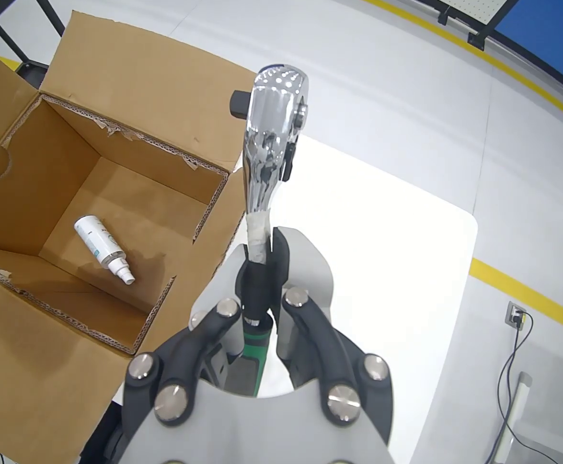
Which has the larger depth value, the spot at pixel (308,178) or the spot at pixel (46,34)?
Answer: the spot at pixel (46,34)
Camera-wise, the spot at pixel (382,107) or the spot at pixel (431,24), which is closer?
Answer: the spot at pixel (382,107)
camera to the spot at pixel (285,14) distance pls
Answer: 1.45 meters
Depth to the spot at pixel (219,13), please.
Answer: 1.39 meters
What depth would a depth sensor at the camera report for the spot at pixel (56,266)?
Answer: 0.36 meters
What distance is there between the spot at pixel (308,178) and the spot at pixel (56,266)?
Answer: 0.48 meters
